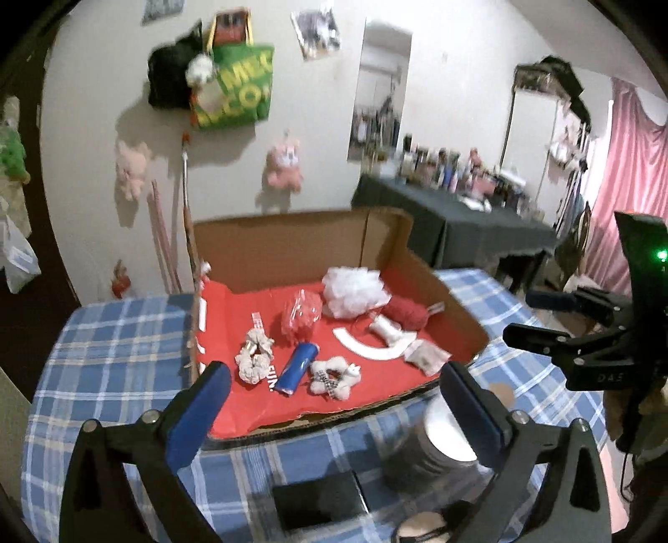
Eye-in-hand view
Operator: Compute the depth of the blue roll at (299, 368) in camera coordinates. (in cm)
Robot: 29.9 centimeters.
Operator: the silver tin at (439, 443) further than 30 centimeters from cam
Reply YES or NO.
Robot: NO.
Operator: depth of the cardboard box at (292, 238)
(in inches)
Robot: 15.8 inches.
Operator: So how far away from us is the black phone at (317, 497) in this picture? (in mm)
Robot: 145 millimeters.
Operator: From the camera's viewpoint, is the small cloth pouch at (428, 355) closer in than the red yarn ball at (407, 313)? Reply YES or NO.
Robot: YES.
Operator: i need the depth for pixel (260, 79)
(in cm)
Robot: 71.4 centimeters.
